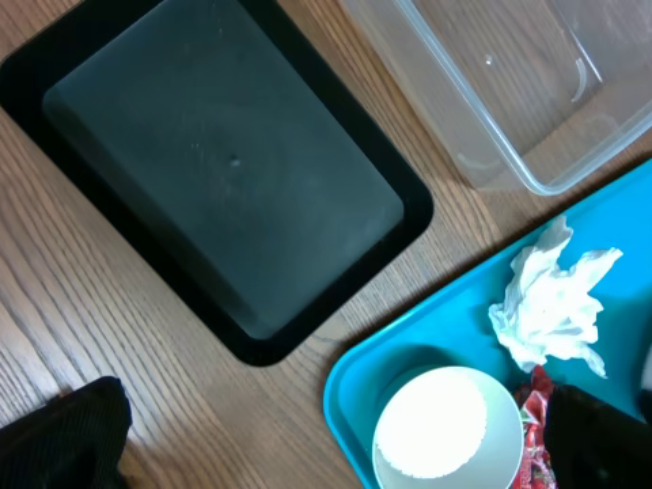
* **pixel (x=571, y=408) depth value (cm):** 9
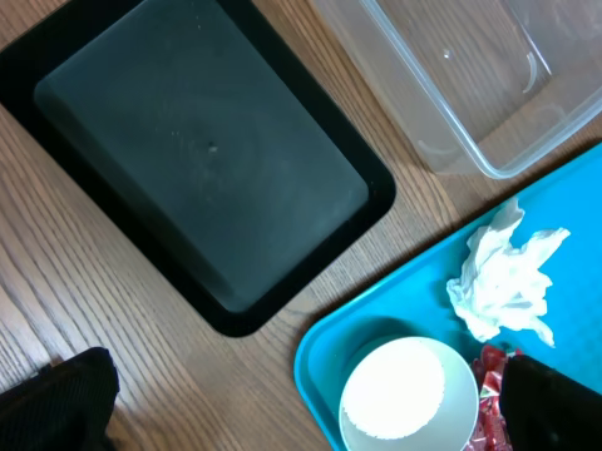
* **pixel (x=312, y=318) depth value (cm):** 36
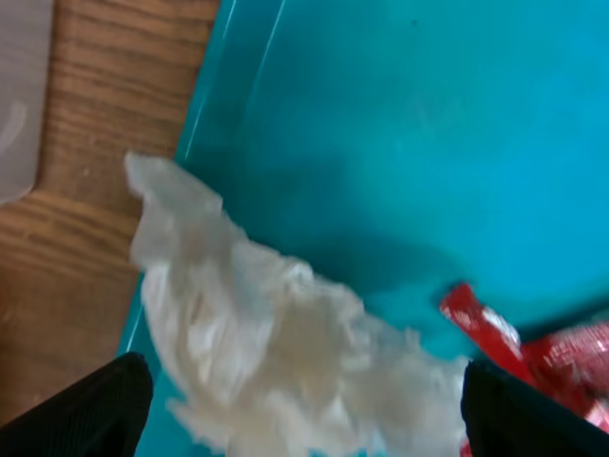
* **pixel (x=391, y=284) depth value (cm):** 17
